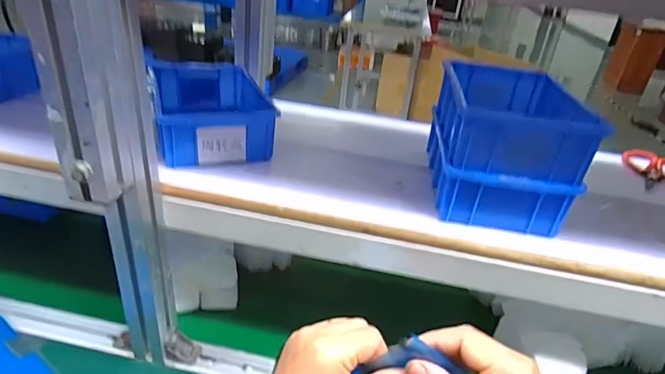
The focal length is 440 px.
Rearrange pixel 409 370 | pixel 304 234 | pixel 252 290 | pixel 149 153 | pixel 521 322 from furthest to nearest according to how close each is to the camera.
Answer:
pixel 252 290
pixel 521 322
pixel 304 234
pixel 149 153
pixel 409 370

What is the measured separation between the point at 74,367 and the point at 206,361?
150 mm

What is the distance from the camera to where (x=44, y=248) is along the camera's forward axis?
28.97 inches

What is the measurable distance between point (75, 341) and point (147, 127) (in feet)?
1.04

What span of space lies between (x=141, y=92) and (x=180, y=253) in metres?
0.28

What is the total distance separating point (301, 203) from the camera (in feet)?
1.67

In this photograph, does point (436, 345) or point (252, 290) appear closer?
point (436, 345)

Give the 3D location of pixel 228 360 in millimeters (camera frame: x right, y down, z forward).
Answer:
(-131, 219, 557)

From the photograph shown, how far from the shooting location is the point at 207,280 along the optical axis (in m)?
0.63

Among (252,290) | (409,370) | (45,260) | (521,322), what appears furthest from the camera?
(45,260)

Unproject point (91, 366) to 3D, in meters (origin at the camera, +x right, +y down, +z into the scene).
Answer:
(-0.284, 0.212, 0.523)

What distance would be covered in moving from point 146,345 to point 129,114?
29.4 centimetres

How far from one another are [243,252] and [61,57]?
1.395 feet

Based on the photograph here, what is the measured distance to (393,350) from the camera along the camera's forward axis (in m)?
0.32

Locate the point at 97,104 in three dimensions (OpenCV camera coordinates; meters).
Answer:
(-0.184, -0.065, 0.346)

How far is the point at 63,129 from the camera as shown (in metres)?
0.35

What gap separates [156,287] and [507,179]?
0.39m

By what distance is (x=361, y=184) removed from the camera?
1.708 ft

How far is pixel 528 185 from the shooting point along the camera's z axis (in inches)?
16.55

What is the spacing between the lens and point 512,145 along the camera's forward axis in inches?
15.95

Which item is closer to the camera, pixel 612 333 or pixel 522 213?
pixel 522 213

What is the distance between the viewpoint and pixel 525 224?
0.45m

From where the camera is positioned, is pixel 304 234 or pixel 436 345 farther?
pixel 304 234
